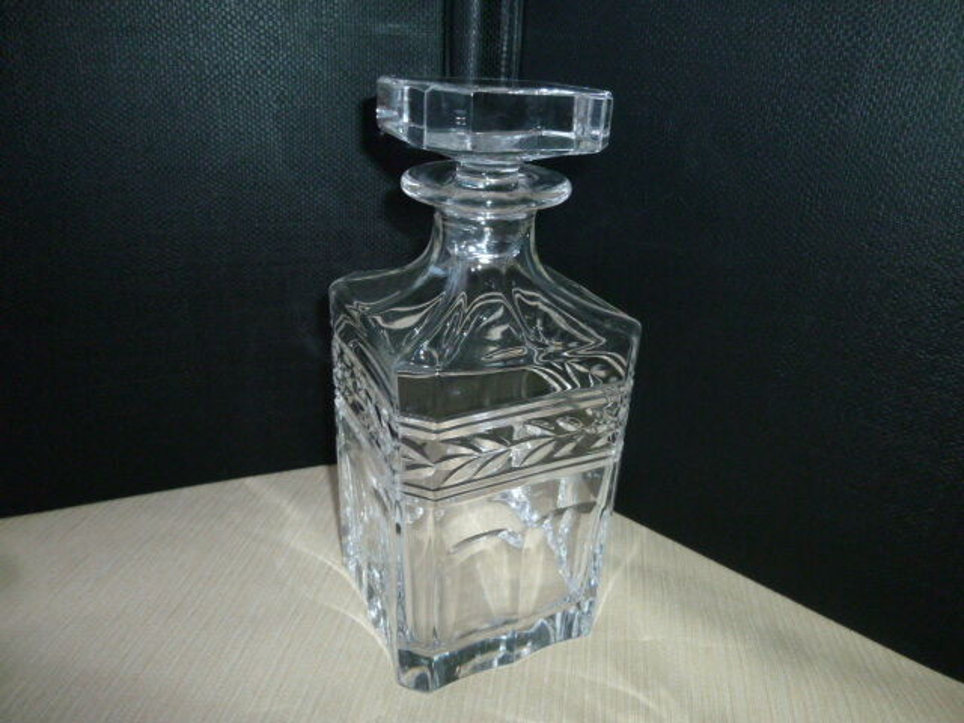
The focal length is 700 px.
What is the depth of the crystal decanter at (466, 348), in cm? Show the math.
Opposite edges: (451, 80), (451, 683)
Actual span ~ 25.1 cm
Span in pixels = 683 - 80 = 603 px
Distance from the camera = focal length * actual span / span in pixels = 700 * 25.1 / 603 = 29.1 cm
